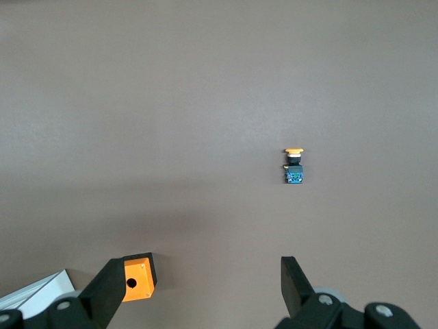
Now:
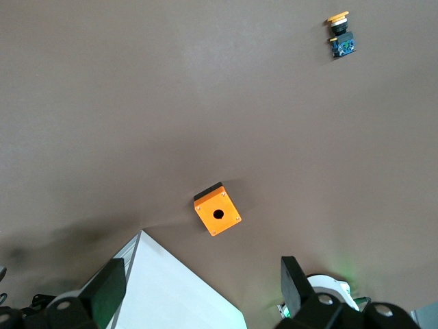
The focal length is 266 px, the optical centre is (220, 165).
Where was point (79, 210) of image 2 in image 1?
[19, 229]
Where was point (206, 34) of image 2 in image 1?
[181, 127]
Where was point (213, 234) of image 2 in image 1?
hidden
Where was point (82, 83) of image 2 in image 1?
[68, 129]
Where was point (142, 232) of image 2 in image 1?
[63, 272]
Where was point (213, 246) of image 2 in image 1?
[123, 311]
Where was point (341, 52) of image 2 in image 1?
[289, 180]
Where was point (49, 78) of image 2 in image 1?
[45, 117]
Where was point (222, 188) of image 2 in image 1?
[146, 259]
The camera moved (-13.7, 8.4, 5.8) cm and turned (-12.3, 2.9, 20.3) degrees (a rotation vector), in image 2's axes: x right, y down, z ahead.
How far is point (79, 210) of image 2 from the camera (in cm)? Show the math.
Same point in image 1: (19, 229)
Lens distortion: small
Without the rotation = (19, 229) rotated by (12.3, -2.9, -20.3) degrees = (34, 239)
Shift in x = 34 − 79 = -45 px
Pixels from centre = 34 − 220 = -186 px
Depth = (focal length × move right − pixels from centre × move ahead) ÷ shift = (266 × (-13.7) − (-186) × 5.8) ÷ (-45) = (-3644.2 − (-1078.8)) ÷ (-45) = -2565.4 ÷ (-45) = 57.0 cm
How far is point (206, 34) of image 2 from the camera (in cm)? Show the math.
Same point in image 1: (181, 127)
Lens distortion: small
Without the rotation = (181, 127) rotated by (12.3, -2.9, -20.3) degrees = (143, 86)
Shift in x = 143 − 206 = -63 px
Pixels from centre = 143 − 220 = -77 px
Depth = (focal length × move right − pixels from centre × move ahead) ÷ shift = (266 × (-13.7) − (-77) × 5.8) ÷ (-63) = (-3644.2 − (-446.6)) ÷ (-63) = -3197.6 ÷ (-63) = 50.8 cm
